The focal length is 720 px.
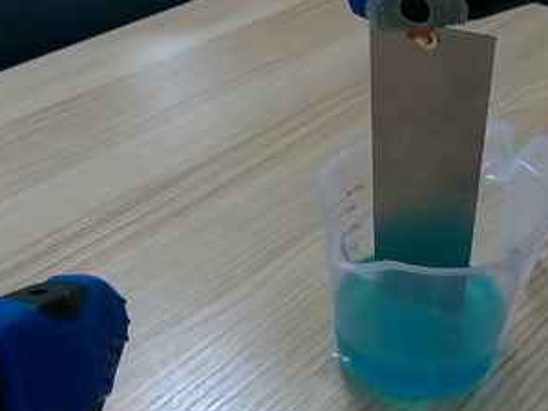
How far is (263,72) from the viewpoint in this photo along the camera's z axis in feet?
1.824

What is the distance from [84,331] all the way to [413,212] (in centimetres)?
17.6

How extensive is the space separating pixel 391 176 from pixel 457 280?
0.143 feet

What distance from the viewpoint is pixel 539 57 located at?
558mm

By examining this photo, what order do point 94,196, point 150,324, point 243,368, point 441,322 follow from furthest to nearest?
point 94,196 > point 150,324 > point 243,368 > point 441,322

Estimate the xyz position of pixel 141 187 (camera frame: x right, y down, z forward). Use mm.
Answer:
(-78, -10, 442)

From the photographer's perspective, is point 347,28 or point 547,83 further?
point 347,28

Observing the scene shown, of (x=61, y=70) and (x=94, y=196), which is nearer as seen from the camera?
(x=94, y=196)

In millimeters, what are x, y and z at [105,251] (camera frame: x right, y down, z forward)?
(-90, 25, 395)

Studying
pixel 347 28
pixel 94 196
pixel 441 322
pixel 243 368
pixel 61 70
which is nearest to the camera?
pixel 441 322

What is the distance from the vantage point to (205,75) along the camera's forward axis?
1.818 ft

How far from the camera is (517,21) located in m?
0.614

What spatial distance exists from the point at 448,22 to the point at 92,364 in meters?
0.150

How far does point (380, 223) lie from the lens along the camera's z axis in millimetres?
267

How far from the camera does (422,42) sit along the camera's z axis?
22.1 centimetres

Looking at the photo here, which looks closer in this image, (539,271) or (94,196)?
(539,271)

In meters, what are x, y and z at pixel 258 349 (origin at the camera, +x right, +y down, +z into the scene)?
(-0.007, 0.067, 0.329)

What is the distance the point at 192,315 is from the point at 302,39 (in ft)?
1.049

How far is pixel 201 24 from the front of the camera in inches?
24.90

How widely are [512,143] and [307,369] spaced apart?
0.448ft

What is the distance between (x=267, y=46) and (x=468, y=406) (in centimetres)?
37.5

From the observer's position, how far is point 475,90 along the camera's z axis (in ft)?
0.743

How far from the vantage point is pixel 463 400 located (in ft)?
0.975
